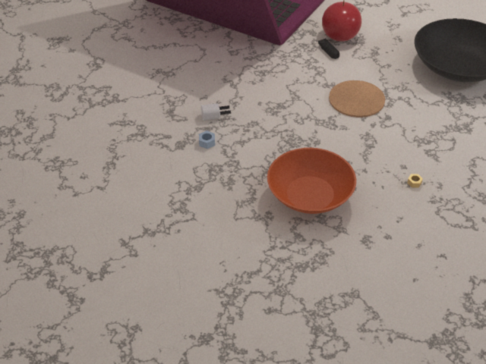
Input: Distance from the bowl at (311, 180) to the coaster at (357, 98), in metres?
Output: 0.21 meters.
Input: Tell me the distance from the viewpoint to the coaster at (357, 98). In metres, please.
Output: 1.27 meters.
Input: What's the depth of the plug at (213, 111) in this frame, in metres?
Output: 1.23 meters.
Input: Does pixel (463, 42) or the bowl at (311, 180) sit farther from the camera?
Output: Pixel (463, 42).
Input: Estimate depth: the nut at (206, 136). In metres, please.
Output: 1.20 meters.
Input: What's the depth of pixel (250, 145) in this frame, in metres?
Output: 1.20 meters.
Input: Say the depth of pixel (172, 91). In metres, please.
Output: 1.30 meters.
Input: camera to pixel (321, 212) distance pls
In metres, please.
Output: 1.06 meters.
